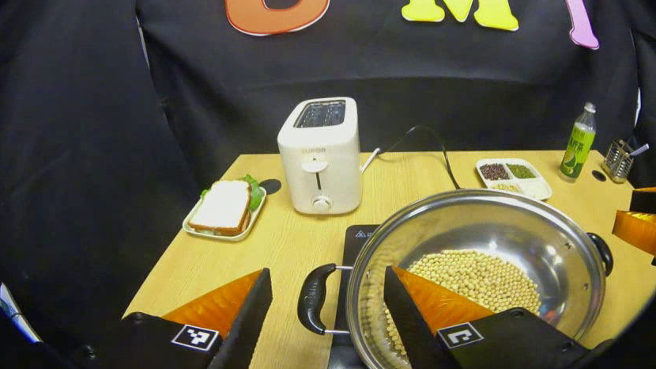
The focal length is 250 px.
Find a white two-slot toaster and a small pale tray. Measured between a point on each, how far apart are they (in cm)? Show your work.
White two-slot toaster: pixel (318, 137), depth ~ 35.0 cm
Small pale tray: pixel (194, 232), depth ~ 36.8 cm
Gap in the image plane ~ 27.2 cm
Depth gap = 36.8 - 35.0 = 1.8 cm
Straight-line distance = sqrt(gap in the image plane**2 + depth gap**2) = sqrt(27.2**2 + 1.8**2) = 27.3 cm
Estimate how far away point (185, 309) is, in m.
0.09
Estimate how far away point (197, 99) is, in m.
0.61
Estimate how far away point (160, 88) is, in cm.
56.5
